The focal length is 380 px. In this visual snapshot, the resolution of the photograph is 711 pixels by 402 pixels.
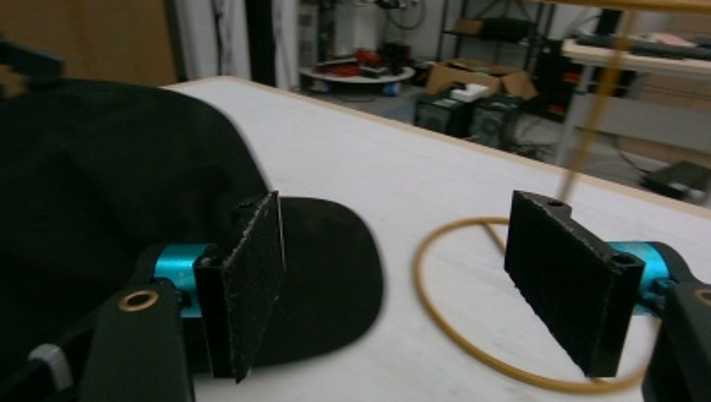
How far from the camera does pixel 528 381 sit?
0.199 metres

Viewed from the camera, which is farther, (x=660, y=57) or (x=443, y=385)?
(x=660, y=57)

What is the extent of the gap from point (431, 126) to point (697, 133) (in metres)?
1.016

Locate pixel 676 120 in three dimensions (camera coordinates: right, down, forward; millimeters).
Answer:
(1254, -314, 1483)

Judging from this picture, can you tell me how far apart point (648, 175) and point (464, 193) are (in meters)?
1.964

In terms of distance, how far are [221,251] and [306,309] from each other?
166mm

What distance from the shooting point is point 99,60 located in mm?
1612

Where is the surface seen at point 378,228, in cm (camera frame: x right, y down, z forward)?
(1.9, 2.2, 31.5)

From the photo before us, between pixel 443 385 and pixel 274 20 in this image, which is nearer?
pixel 443 385

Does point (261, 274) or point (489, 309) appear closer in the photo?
point (261, 274)

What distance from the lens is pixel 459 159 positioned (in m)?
0.440

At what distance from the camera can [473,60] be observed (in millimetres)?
3085

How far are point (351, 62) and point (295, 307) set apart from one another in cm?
293.9

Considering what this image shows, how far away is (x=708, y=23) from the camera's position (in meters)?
1.852

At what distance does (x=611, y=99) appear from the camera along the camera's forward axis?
5.115 ft

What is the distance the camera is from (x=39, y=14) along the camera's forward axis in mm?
1418

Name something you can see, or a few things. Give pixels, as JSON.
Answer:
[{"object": "wire hat stand", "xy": [470, 344]}]

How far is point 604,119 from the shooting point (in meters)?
1.607
